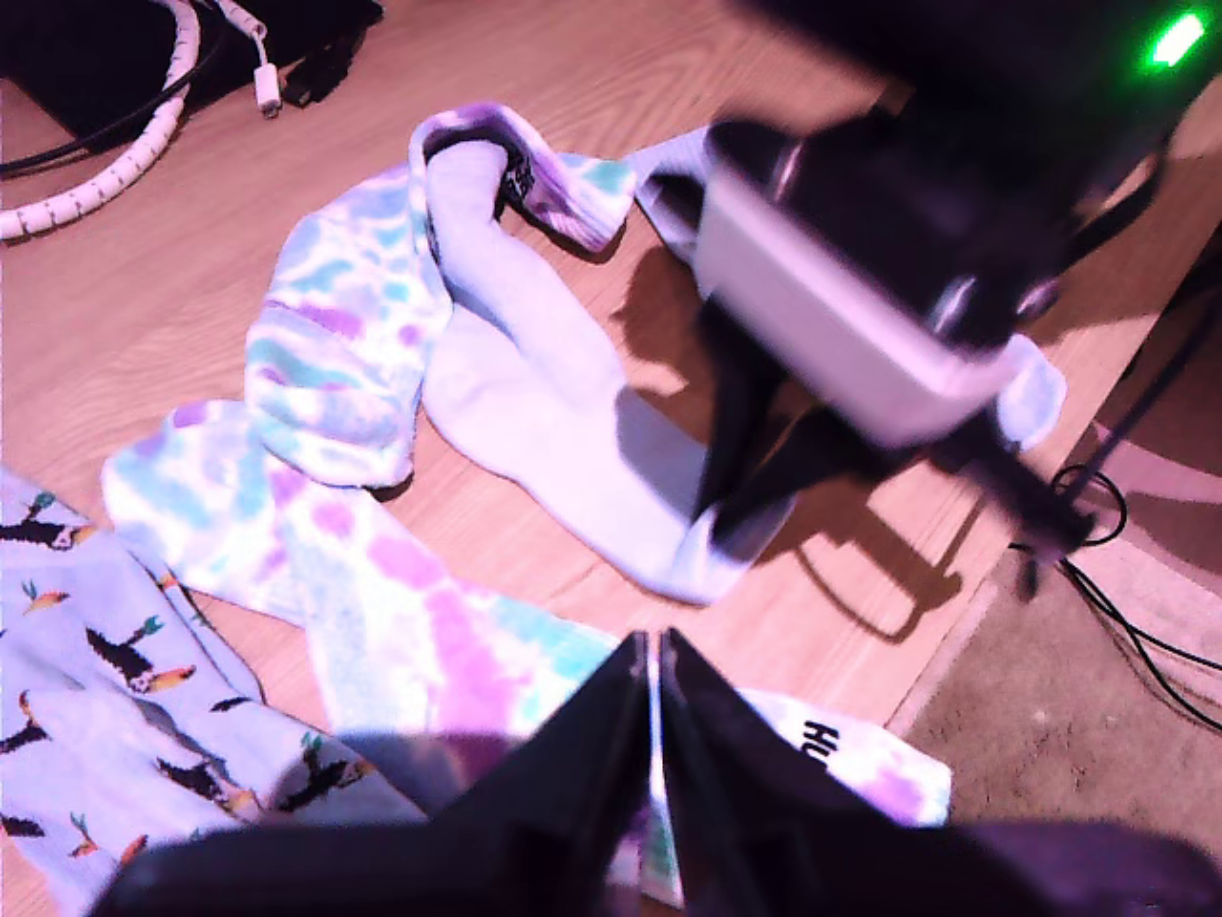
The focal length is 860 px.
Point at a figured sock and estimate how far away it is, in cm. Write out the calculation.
Position in the image: (527, 392)
Opposite edges: (437, 249), (719, 596)
Apparent span = √((719 − 437)² + (596 − 249)²) = 447 px
Physical span ≈ 18.1 cm
Distance = focal length × physical span ÷ apparent span = 860 × 18.1 ÷ 447 = 34.8 cm
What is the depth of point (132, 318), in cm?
37.2
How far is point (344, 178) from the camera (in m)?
0.43
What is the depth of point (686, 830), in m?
0.11
